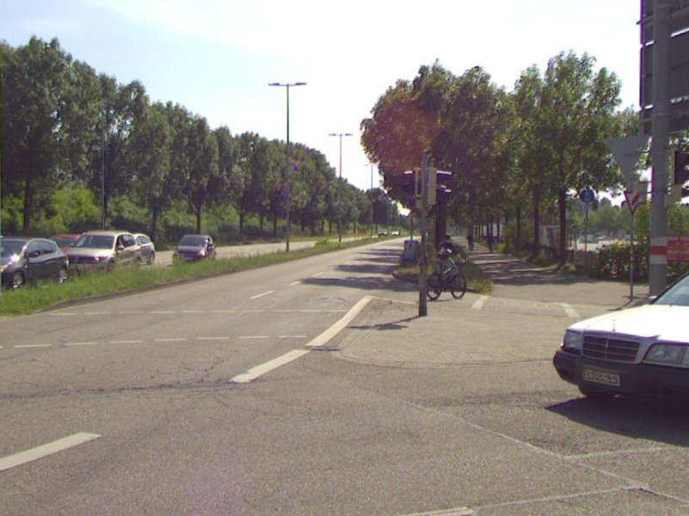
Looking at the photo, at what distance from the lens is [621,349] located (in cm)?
806

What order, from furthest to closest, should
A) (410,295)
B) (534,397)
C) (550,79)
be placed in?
1. (550,79)
2. (410,295)
3. (534,397)

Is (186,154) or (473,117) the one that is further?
(186,154)

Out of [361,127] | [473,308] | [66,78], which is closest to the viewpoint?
[473,308]

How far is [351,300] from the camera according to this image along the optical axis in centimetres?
2189

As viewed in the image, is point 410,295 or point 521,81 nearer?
point 410,295

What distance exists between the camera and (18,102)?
144ft

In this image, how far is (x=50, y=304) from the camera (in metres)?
17.5

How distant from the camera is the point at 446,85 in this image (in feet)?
114

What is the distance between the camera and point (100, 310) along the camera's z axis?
17.1 meters

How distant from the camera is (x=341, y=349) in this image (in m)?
12.2

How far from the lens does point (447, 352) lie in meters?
12.2

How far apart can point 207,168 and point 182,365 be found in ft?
203

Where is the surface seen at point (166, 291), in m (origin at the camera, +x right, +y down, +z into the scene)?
(-4.91, 0.88, 22.87)

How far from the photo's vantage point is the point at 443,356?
11.8m

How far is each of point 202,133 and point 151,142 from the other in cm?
751

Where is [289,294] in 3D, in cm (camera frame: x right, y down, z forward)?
(-154, 96, 2293)

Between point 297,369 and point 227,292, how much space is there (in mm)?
13299

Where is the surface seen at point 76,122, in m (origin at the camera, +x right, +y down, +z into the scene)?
(-15.33, -7.45, 46.97)

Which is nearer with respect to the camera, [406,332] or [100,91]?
[406,332]

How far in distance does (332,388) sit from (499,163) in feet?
91.5

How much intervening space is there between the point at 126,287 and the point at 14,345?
10278 millimetres

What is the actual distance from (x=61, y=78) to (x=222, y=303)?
3090 centimetres
